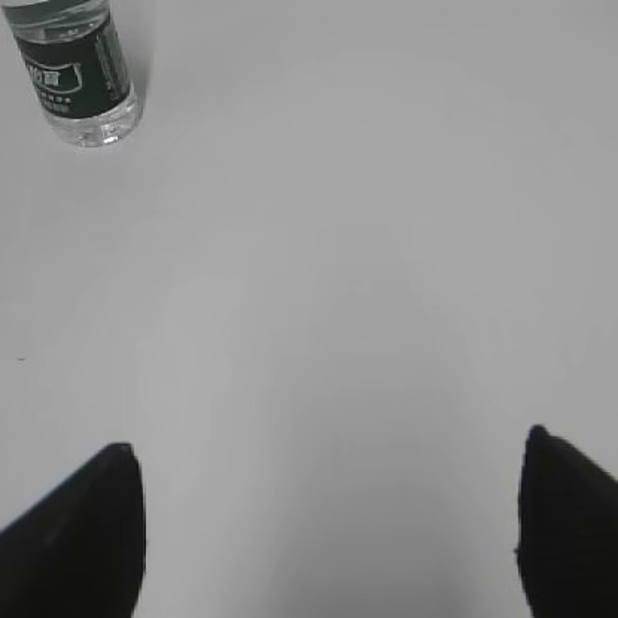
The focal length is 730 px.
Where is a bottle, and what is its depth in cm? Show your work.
Pixel: (66, 37)
Opposite edges: (31, 79), (119, 51)
Size in pixels = sqrt((119 - 31)**2 + (79 - 51)**2) = 92 px
Real size ~ 5.4 cm
Distance = focal length * real size / size in pixels = 730 * 5.4 / 92 = 42.8 cm
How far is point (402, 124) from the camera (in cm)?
50.6
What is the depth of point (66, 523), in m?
0.09
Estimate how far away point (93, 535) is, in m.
0.10
